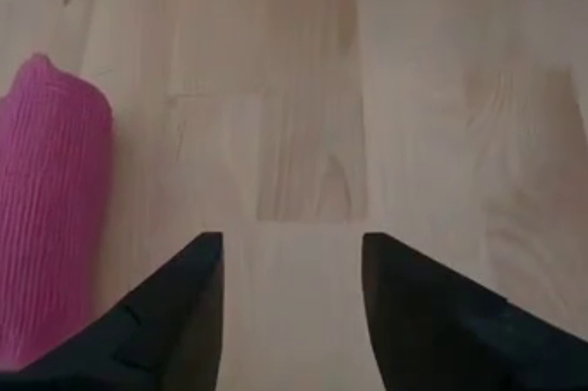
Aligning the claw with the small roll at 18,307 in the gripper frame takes 3 in left and 2 in down.
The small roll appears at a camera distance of 7 in.
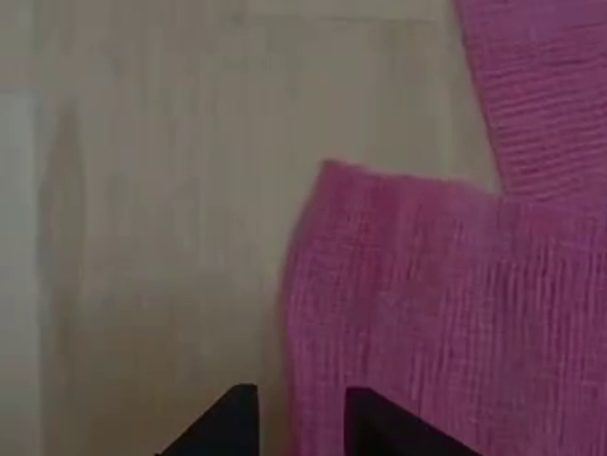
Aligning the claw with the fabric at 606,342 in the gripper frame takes 3 in right and 0 in up.
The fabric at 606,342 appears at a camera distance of 5 in.
